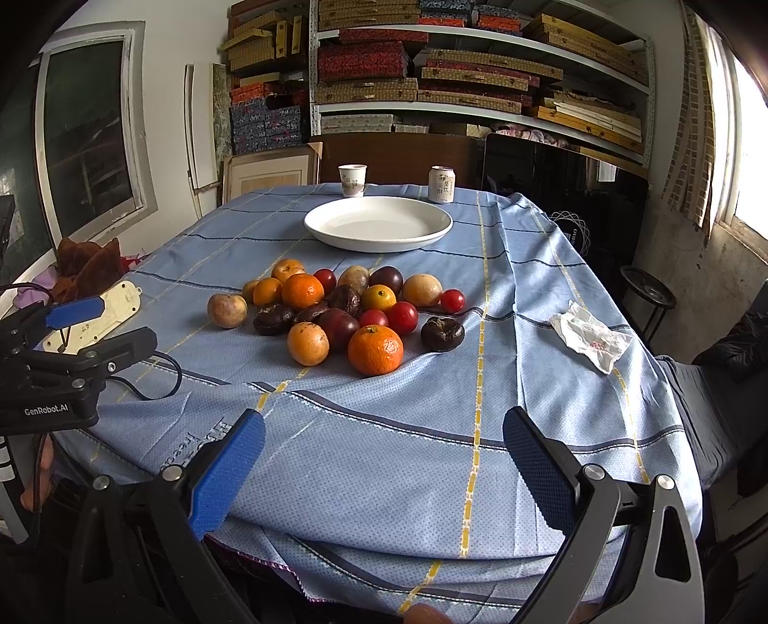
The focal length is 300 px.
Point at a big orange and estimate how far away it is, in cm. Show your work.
Position in the image: (374, 349)
Opposite edges: (347, 350), (403, 350)
Apparent size = 403 − 347 = 56 px
Physical size ≈ 4.6 cm
Depth = focal length × physical size / apparent size = 300 × 4.6 / 56 = 24.6 cm
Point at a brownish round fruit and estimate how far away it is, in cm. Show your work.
Position in the image: (307, 341)
Opposite edges: (300, 322), (314, 365)
Apparent size = √((314 − 300)² + (365 − 322)²) = 45 px
Physical size ≈ 3.8 cm
Depth = focal length × physical size / apparent size = 300 × 3.8 / 45 = 25.3 cm
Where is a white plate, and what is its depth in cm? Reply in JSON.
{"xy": [355, 224], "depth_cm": 53.9}
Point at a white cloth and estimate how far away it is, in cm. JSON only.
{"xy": [580, 330], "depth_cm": 29.5}
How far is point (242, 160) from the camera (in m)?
1.429
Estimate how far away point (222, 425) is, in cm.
18.1
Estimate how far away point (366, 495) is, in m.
0.156
